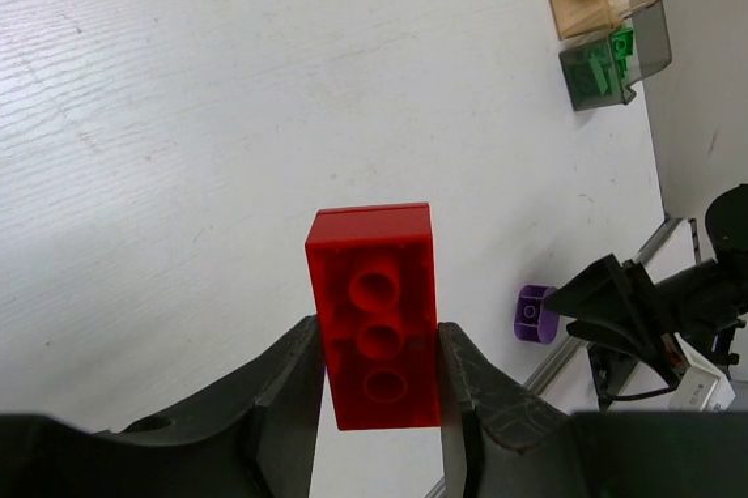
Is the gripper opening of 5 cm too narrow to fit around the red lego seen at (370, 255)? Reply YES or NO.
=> NO
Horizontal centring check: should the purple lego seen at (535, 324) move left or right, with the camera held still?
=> left
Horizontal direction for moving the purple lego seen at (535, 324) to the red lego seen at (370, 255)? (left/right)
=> left
